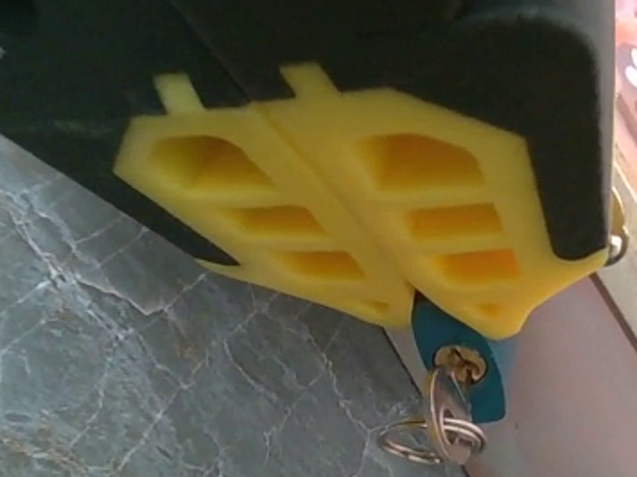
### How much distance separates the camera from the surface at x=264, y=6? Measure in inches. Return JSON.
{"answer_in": 1.7}

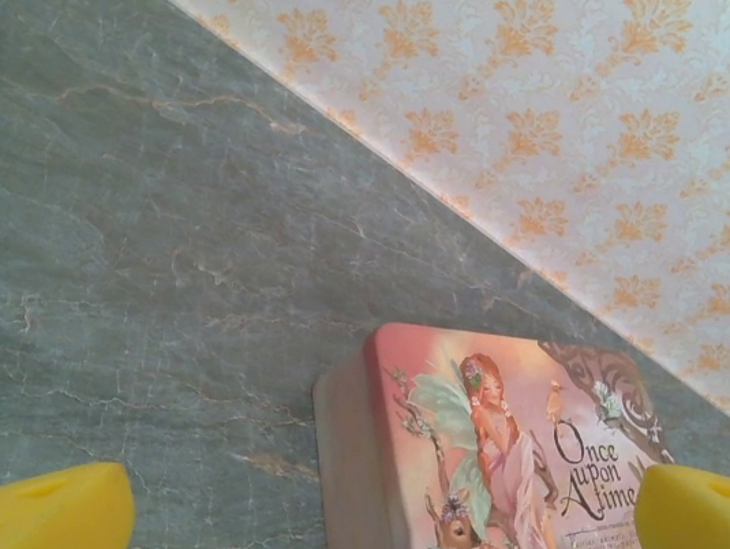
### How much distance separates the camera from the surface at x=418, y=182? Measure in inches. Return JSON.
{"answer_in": 20.8}

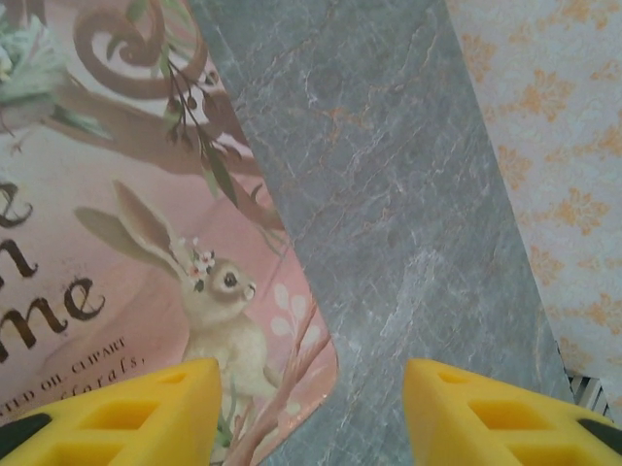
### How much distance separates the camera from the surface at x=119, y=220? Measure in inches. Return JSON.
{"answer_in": 4.1}

